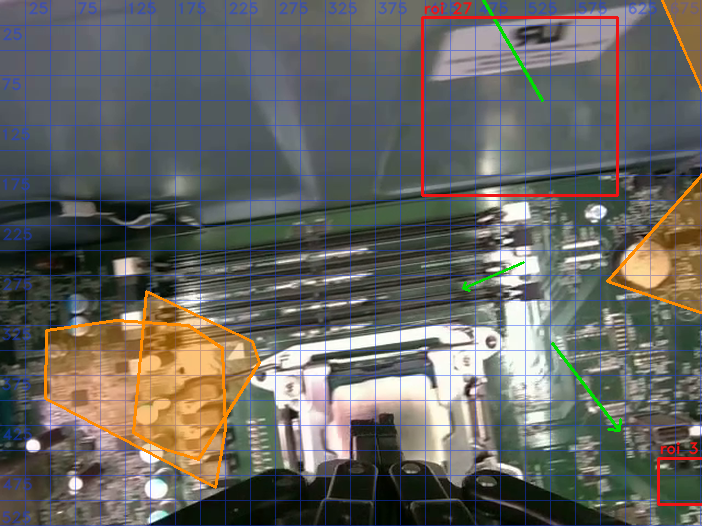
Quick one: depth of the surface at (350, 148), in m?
0.114 m.
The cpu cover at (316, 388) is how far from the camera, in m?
0.170 m.
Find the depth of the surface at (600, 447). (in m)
0.177 m.
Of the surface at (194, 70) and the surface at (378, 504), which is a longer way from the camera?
The surface at (378, 504).
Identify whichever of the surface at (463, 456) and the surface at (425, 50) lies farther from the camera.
The surface at (463, 456).
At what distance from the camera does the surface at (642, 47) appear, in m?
0.077 m.
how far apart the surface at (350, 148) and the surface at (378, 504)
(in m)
0.085 m.
